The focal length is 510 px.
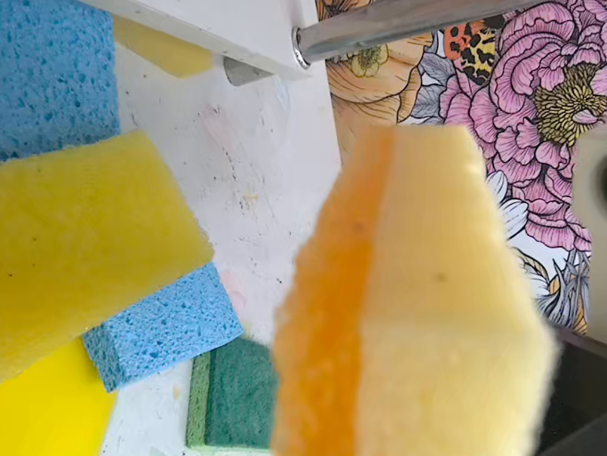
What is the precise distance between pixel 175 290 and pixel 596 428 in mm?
231

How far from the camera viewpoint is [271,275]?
45.8cm

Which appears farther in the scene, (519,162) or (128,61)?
(519,162)

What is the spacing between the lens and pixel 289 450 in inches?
2.52

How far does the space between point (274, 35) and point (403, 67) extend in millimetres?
390

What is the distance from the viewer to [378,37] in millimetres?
395

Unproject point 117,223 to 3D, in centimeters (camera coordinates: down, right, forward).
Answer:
(-0.1, -8.0, 23.9)

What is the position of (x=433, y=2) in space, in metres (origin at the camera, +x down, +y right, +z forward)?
(-0.153, 0.097, 0.371)

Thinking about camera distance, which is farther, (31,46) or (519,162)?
(519,162)

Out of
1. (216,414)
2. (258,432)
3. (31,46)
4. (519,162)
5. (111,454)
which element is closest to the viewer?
(31,46)

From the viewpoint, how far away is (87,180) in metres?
0.237

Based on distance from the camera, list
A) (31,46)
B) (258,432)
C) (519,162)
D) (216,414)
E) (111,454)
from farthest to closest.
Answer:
(519,162), (258,432), (216,414), (111,454), (31,46)

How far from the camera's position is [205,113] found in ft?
1.342

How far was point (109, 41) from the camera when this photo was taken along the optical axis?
27.6cm

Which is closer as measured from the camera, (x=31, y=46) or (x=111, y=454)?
(x=31, y=46)

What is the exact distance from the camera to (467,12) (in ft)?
1.200

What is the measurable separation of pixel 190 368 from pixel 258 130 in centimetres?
22.2

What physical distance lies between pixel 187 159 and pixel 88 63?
11.8cm

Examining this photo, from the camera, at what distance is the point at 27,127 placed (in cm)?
24.0

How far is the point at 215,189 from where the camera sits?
40.4 cm

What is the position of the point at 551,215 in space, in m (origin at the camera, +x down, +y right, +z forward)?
(-0.016, 0.339, 0.652)

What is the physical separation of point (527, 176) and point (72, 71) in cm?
57.7

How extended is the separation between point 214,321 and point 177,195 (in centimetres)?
8.3
